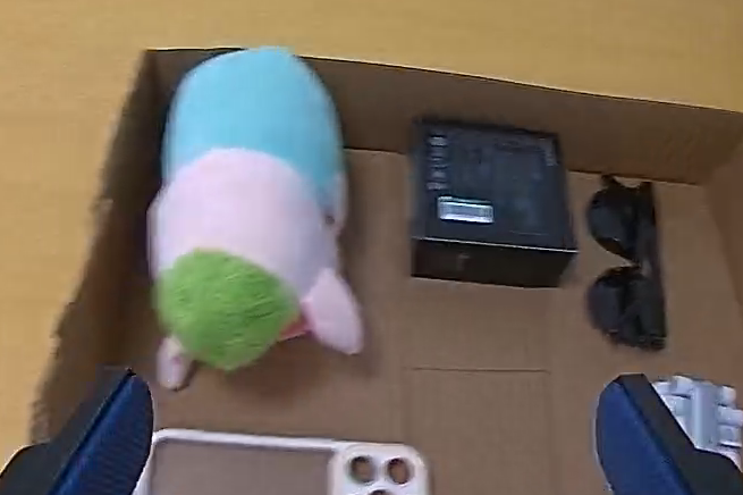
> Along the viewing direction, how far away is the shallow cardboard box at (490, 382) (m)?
0.394 m
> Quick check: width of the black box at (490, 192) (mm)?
100 mm
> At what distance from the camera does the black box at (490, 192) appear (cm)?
42.7 cm
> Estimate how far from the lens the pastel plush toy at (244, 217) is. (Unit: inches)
12.7 in
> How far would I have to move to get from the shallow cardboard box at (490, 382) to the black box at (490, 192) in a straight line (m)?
0.115 m
